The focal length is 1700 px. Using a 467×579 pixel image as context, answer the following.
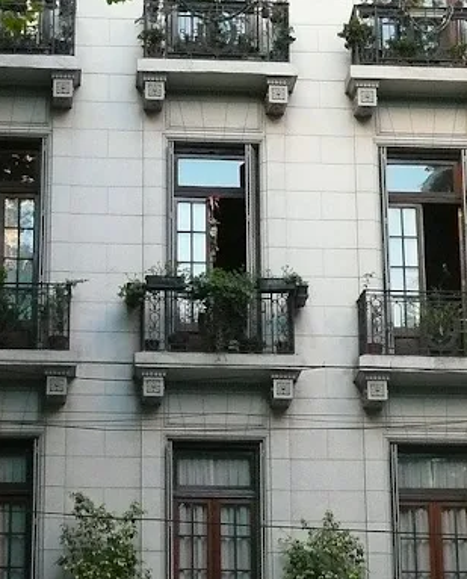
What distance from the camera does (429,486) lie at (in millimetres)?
20633

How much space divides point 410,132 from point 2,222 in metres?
5.22

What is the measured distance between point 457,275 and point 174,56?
4431mm

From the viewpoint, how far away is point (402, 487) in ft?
67.4

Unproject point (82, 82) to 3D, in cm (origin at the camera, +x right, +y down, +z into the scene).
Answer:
(-188, -258, 2115)

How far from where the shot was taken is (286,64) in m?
20.9

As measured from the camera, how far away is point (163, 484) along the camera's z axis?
65.9 ft

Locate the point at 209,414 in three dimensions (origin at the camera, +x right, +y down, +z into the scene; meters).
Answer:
(-0.29, 1.49, 20.27)

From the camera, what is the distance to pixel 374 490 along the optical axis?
20.3m

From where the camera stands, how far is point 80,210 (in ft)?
68.3

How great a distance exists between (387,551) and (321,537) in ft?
3.14

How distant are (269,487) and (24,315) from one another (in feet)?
11.6

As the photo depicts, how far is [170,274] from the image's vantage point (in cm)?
2050

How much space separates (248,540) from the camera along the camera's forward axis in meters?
20.2

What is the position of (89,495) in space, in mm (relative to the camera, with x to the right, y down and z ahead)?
(-1676, 2396, 19966)

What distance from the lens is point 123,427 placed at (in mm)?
20174

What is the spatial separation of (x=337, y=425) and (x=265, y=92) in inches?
167

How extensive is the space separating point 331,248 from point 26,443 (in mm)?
4388
